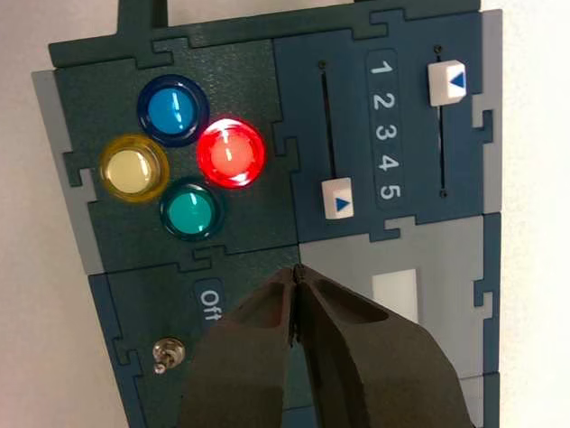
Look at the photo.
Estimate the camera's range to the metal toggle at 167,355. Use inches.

8.2 in

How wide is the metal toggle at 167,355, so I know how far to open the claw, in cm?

1.7 cm

